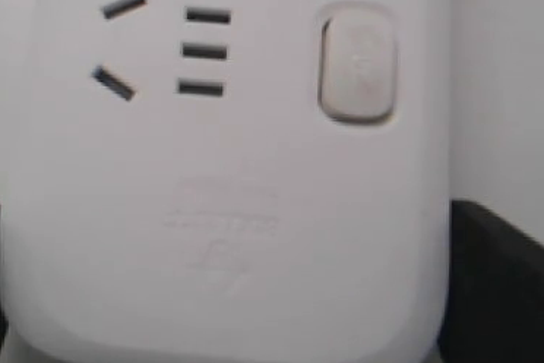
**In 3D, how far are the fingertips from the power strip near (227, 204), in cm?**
1.8 cm.

